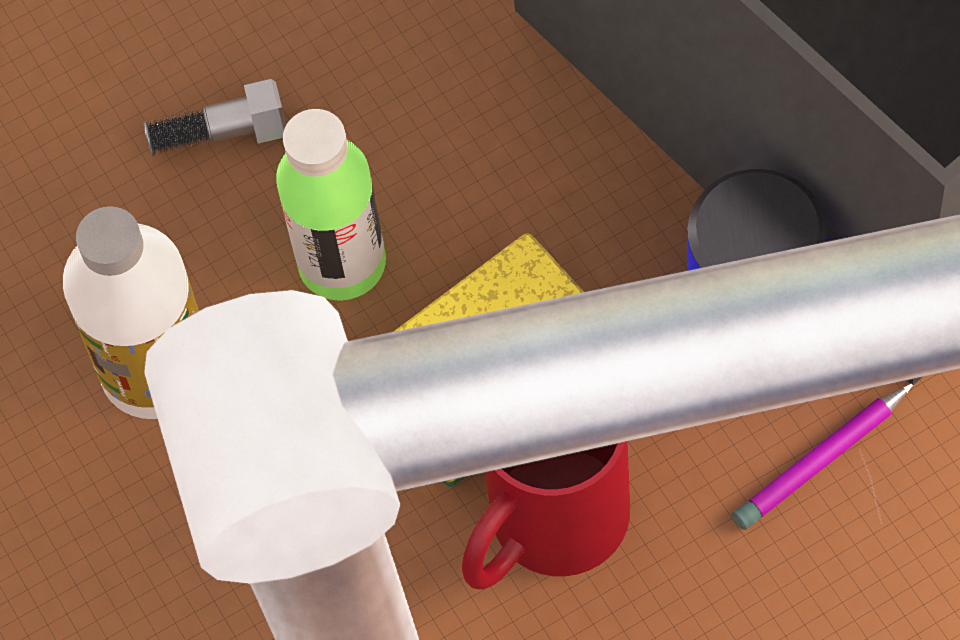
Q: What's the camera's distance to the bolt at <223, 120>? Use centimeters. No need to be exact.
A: Close to 166 cm.
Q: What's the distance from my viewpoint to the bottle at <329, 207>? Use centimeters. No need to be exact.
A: Around 155 cm.
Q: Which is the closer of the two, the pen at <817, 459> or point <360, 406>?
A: Pretty sure it's point <360, 406>.
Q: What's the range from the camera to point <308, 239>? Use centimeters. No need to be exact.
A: 158 cm from the camera.
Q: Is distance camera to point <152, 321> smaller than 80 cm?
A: no
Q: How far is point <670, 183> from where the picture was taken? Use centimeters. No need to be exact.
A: Depth: 166 cm.
